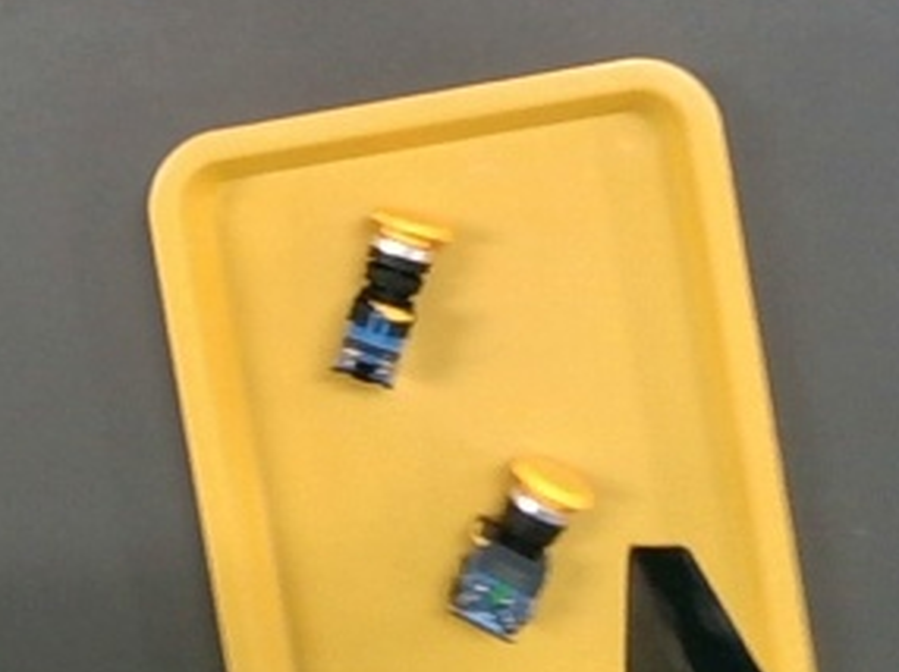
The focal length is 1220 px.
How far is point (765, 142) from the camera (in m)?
0.57
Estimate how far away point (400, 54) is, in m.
0.59
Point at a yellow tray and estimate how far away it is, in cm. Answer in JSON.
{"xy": [586, 337], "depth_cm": 57.7}
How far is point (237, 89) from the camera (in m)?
0.60
